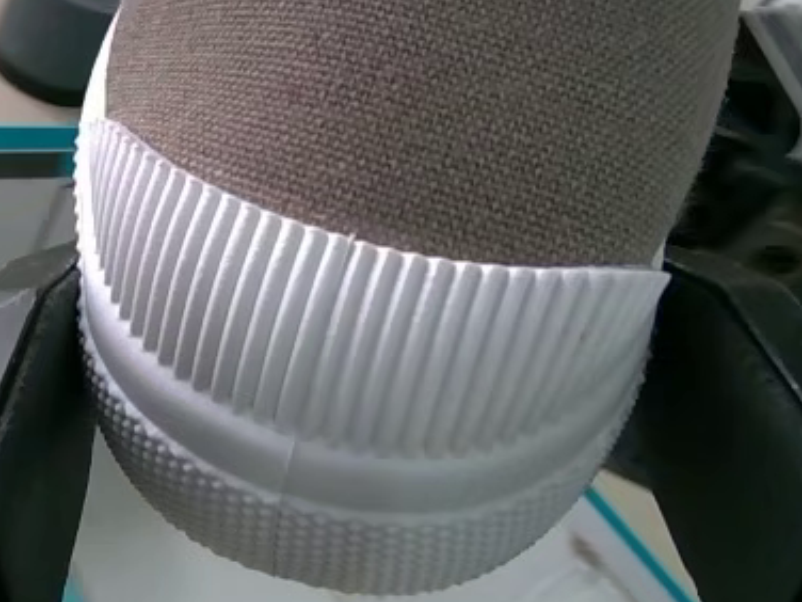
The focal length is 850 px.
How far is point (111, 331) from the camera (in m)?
0.074
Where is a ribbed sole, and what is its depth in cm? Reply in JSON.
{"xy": [357, 417], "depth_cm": 6.4}
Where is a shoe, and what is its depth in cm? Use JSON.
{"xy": [408, 80], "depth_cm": 6.5}
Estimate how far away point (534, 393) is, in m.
0.067
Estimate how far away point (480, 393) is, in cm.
6.5
